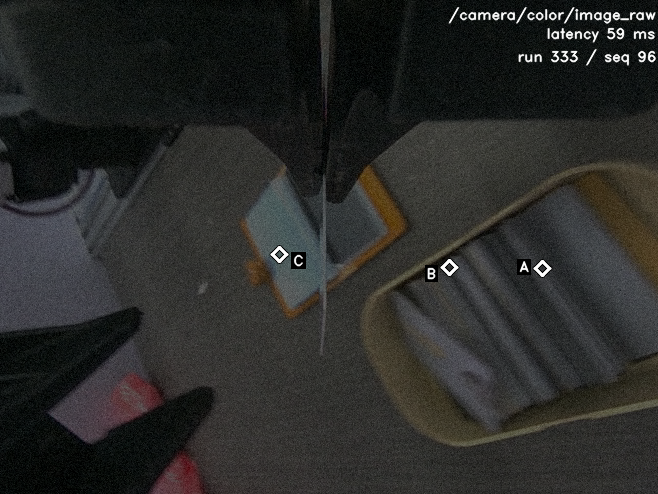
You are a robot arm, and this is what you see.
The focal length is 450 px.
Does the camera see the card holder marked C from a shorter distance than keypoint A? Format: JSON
{"estimate": false}

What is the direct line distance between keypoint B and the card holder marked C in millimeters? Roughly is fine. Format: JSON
{"estimate_mm": 177}

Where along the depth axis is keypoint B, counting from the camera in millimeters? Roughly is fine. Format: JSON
{"estimate_mm": 244}

